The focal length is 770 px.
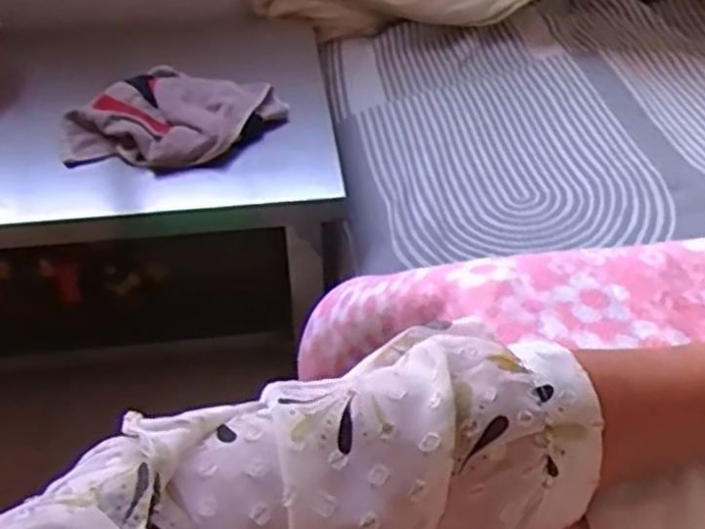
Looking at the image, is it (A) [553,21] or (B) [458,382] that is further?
(A) [553,21]

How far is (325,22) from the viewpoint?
151.4 centimetres

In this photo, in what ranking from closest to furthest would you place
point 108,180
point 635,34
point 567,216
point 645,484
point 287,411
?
point 287,411
point 645,484
point 567,216
point 108,180
point 635,34

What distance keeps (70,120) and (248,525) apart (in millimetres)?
998

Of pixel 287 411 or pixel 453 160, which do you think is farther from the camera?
pixel 453 160

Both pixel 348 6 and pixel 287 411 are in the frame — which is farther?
pixel 348 6

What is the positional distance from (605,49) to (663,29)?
175mm

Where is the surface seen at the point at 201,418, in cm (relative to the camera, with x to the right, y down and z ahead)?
(-5.6, 5.7, 28.8)

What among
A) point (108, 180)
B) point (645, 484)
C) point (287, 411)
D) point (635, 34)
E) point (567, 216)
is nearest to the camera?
point (287, 411)

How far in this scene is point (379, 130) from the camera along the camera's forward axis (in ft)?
3.941

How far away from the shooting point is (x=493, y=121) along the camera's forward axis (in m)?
1.203

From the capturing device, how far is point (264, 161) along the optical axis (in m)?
1.087

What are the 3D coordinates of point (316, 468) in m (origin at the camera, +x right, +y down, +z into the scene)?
(-0.012, 0.071, 0.269)

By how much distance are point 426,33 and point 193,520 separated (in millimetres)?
1331

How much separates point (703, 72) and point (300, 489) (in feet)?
4.051

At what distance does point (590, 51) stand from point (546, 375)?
1.147 m

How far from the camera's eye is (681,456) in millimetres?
344

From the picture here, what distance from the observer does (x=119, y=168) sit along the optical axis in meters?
1.100

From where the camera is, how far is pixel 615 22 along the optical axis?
1456 mm

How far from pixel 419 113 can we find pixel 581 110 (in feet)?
0.825

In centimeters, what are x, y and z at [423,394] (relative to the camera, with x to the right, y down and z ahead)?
(2.8, 5.0, 30.0)

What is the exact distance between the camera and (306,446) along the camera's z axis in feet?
0.893

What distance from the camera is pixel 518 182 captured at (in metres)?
1.050
